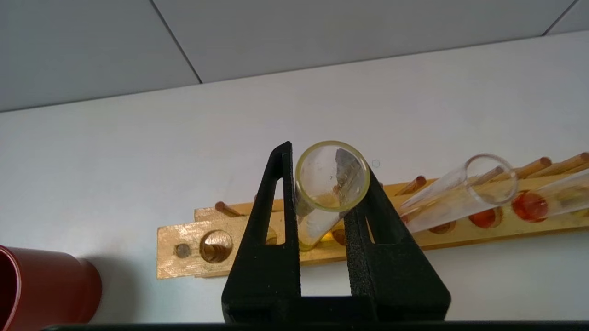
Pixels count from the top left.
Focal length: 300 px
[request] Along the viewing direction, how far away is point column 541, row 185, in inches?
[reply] approx. 7.8 inches
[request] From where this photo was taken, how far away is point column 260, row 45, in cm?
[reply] approx. 31.7 centimetres
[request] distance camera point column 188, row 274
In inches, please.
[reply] approx. 7.9 inches
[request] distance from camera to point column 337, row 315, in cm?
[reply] approx. 6.2 centimetres
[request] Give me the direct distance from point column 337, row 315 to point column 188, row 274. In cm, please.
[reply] approx. 16.4 centimetres
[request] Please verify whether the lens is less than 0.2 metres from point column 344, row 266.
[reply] nope
